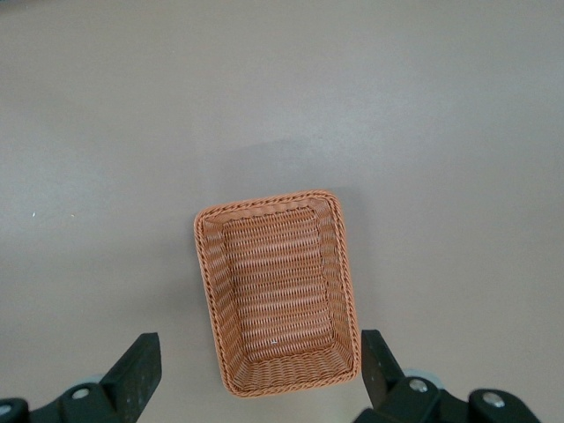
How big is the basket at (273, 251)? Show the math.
True size ≈ 32.9 cm
Edges: (264, 198), (295, 389)
Apparent size = √((295 − 264)² + (389 − 198)²) = 193 px
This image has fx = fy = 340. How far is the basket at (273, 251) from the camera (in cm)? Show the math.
Depth = focal length × true size ÷ apparent size = 340 × 32.9 ÷ 193 = 58.0 cm
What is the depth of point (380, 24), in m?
0.58
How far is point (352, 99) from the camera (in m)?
0.59
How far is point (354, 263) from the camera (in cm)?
62.5
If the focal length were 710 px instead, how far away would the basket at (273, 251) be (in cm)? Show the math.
Depth = focal length × true size ÷ apparent size = 710 × 32.9 ÷ 193 = 121.0 cm
